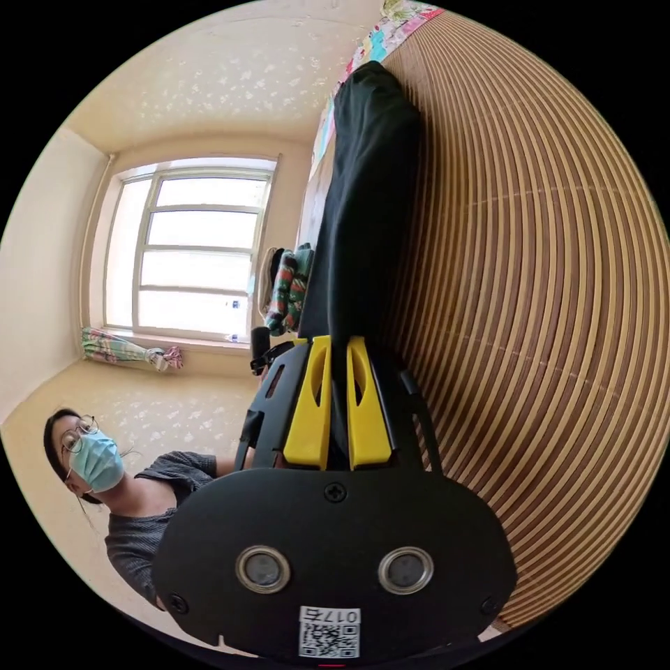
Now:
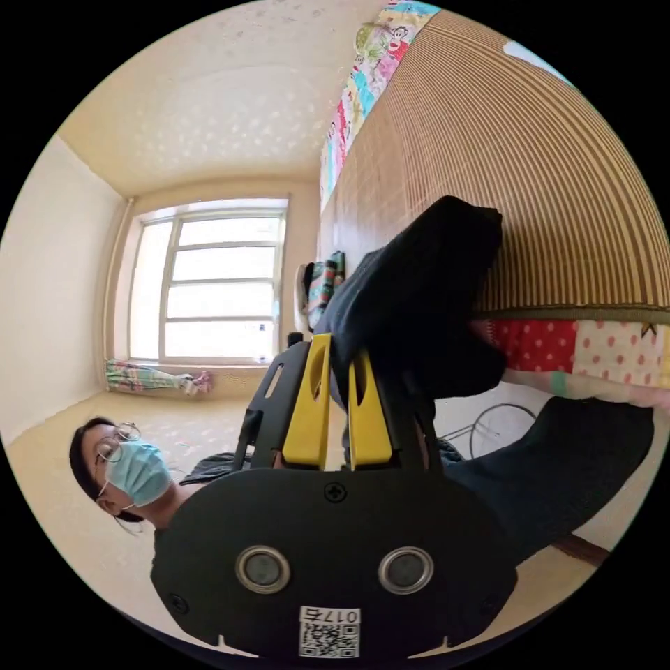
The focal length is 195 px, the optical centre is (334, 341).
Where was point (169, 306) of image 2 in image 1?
[143, 272]
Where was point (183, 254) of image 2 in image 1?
[161, 216]
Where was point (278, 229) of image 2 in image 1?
[262, 194]
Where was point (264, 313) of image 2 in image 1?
[239, 288]
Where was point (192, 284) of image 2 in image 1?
[168, 250]
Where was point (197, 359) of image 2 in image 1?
[169, 331]
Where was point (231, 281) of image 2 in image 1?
[207, 249]
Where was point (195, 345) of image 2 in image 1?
[167, 316]
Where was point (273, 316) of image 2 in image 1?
[248, 292]
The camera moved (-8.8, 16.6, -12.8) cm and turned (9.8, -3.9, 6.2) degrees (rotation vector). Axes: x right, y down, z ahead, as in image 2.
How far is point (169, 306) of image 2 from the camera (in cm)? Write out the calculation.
Match in image 1: (143, 272)
Lens distortion: too large to triangulate
Estimated depth ≈ 175.0 cm
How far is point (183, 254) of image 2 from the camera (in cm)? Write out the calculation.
Match in image 1: (161, 216)
Lens distortion: too large to triangulate
Estimated depth ≈ 173.5 cm
